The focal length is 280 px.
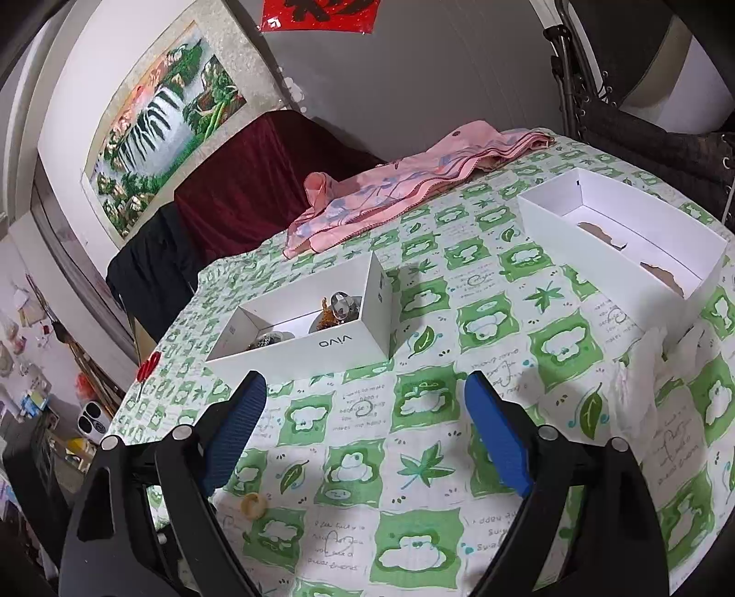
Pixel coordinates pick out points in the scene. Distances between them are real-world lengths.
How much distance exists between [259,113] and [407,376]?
0.809 metres

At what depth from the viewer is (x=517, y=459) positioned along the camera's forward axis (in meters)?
0.062

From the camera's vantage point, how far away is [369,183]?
2.141 ft

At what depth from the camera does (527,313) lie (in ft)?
0.566

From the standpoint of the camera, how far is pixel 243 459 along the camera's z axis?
7.44 inches

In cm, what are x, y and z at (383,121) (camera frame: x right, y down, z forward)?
(5.1, -49.1, 66.0)

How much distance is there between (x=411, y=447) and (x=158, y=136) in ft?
3.759

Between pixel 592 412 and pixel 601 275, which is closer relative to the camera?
pixel 592 412

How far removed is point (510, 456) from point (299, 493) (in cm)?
14.1

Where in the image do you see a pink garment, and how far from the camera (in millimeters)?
(404, 184), 436 millimeters

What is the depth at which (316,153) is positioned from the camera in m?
0.626

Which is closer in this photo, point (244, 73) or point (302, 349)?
point (302, 349)

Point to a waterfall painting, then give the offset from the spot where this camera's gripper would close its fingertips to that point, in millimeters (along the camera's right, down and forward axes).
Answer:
[161,133], offset (-717, -625, 539)

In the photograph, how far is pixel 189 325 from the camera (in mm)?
525

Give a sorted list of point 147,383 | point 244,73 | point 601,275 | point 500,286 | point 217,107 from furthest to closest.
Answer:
1. point 217,107
2. point 244,73
3. point 147,383
4. point 500,286
5. point 601,275

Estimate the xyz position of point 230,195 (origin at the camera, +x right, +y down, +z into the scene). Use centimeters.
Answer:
(-34.6, -27.0, 63.2)

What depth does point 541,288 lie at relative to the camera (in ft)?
0.596

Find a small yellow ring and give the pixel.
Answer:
(254, 505)

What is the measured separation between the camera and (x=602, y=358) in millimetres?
118

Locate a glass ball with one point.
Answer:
[342, 303]

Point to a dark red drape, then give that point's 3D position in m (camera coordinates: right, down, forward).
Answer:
[257, 184], at (-0.256, -0.280, 0.602)

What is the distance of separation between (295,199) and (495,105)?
0.593 metres
